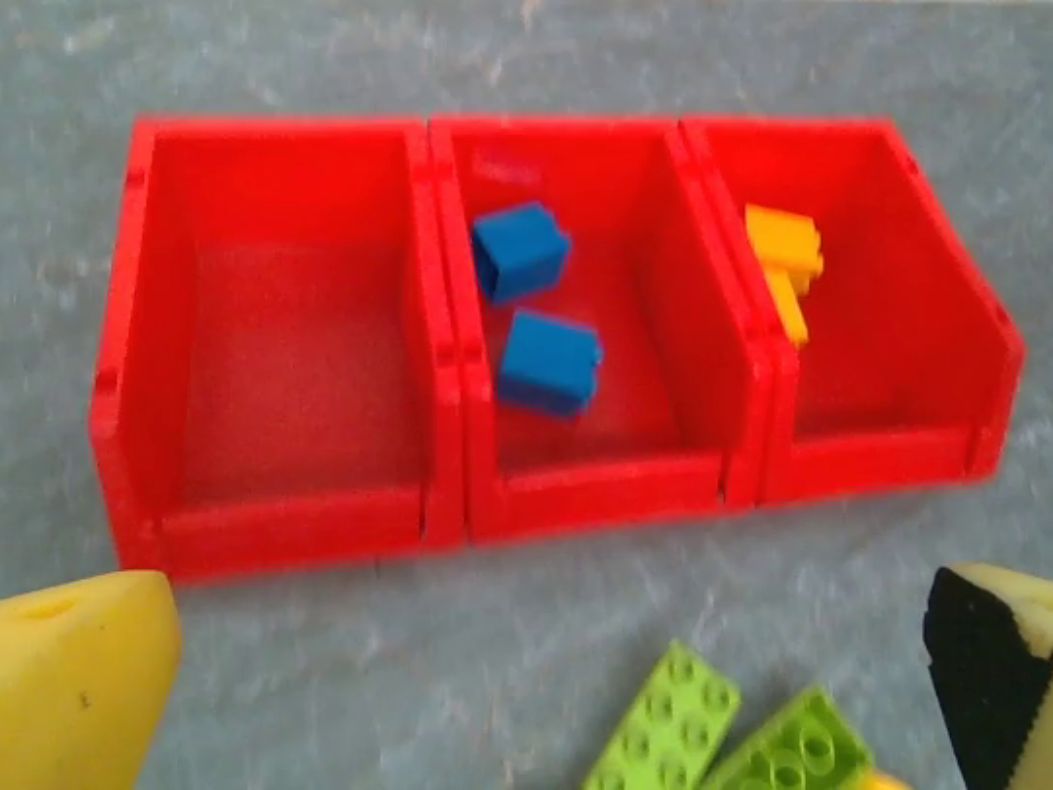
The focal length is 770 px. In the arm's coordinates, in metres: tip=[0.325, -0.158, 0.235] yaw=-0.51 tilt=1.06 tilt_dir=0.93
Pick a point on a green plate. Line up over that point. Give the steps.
Green plate: at (671, 732)
Going straight down, the gripper lands at: (420, 761)
Error right in the image ~ 0.088 m
Error up in the image ~ 0.008 m
Image right, in the arm's axes = (cos(yaw), sin(yaw)) = (cos(-0.51), sin(-0.51)) = (0.873, -0.488)
Image up, in the arm's axes = (-sin(yaw), cos(yaw)) = (0.488, 0.873)
Move = error right * image right + error up * image up = 0.088 * (0.873, -0.488) + 0.008 * (0.488, 0.873) = (0.081, -0.036) m
Goal = tip + move = (0.325, -0.158) + (0.081, -0.036) = (0.406, -0.194) m
Distance to move = sqrt(0.081**2 + (-0.036)**2) = 0.089 m
Already lined up (within 0.02 m)? 0.089 >= 0.02, so no
